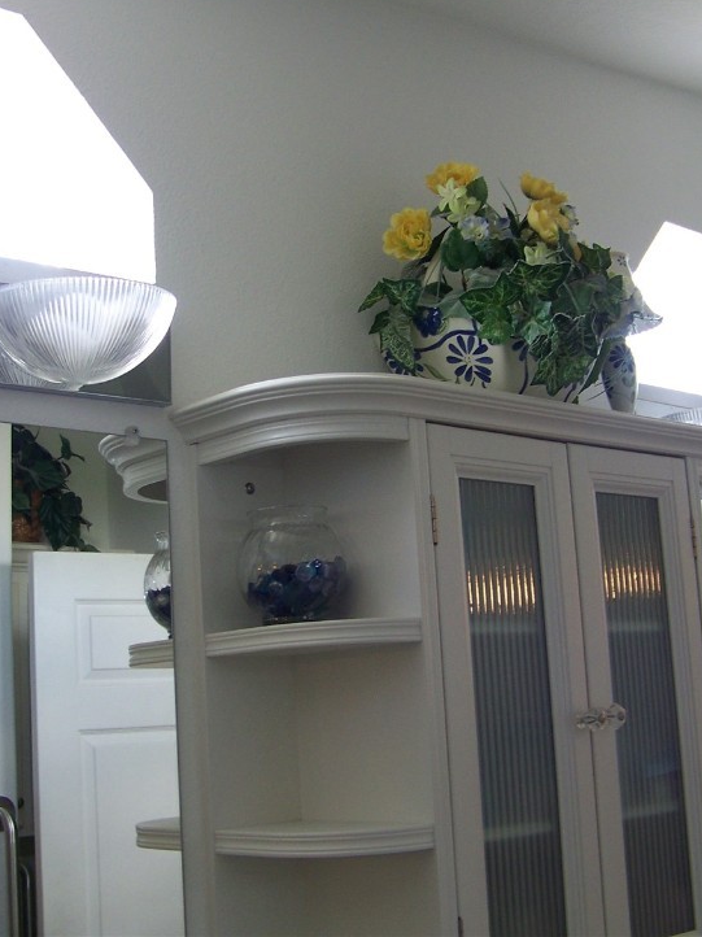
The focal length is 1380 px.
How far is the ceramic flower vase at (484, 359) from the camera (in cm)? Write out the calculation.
Edges: (416, 357), (577, 393)
True size ≈ 21.5 cm
Size in the image = √((577 - 416)² + (393 - 357)²) = 165 px
Depth = focal length × true size / size in the image = 1380 × 21.5 / 165 = 179.8 cm
